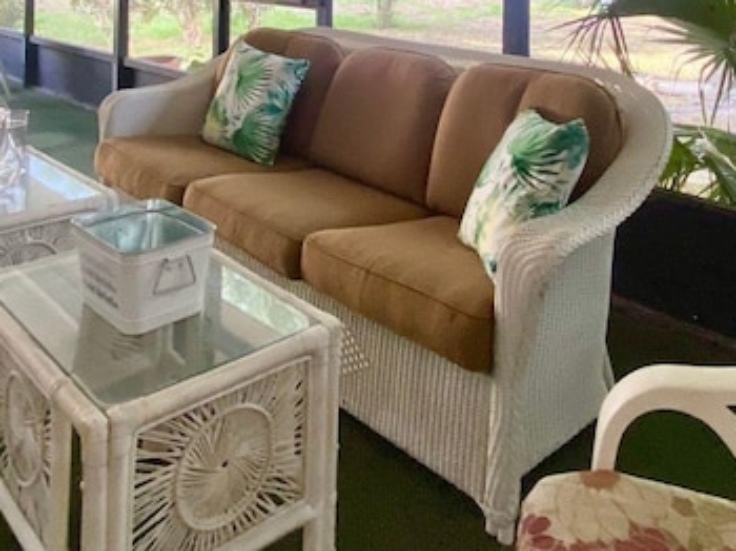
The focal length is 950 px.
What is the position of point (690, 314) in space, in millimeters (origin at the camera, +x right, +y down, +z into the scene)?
(979, 118, 2841)

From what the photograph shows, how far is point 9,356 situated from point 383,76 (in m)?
1.53

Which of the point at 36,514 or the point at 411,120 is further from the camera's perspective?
the point at 411,120

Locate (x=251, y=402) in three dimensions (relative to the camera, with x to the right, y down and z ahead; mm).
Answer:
(-184, 200, 1546)

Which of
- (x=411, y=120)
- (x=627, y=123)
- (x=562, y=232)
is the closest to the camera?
(x=562, y=232)

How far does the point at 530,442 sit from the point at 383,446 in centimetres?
41

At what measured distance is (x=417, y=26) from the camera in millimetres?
3975

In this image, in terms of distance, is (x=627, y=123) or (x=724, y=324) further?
(x=724, y=324)

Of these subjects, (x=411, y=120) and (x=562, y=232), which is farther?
(x=411, y=120)

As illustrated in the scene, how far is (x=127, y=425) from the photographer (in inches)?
53.5

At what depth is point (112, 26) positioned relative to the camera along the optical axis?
634 cm

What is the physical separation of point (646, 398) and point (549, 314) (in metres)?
0.67

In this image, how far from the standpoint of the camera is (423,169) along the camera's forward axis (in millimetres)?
2628

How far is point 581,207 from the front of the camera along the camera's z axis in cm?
193

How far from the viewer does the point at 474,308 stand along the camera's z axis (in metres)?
1.85

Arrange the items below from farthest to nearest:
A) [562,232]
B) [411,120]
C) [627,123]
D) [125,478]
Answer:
[411,120] → [627,123] → [562,232] → [125,478]

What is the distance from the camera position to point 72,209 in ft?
7.74

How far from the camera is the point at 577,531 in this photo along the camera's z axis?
45.8 inches

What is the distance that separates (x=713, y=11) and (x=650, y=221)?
72 cm

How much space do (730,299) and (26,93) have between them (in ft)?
19.7

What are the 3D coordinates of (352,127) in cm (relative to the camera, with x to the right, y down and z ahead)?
(-5, -45, 287)

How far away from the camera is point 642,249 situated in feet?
9.73

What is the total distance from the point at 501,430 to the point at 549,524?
27.2 inches
